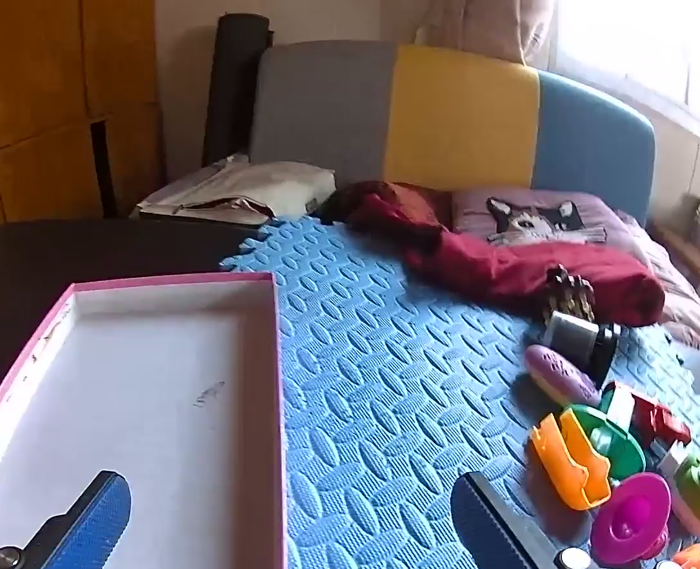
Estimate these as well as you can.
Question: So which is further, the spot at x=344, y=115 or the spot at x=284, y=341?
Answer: the spot at x=344, y=115

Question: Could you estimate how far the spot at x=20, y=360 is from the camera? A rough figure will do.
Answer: 0.20 m

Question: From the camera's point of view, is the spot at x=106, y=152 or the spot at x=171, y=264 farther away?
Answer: the spot at x=106, y=152

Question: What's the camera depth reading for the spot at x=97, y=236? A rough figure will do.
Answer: 0.52 m

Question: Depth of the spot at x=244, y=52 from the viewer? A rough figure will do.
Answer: 1.05 m

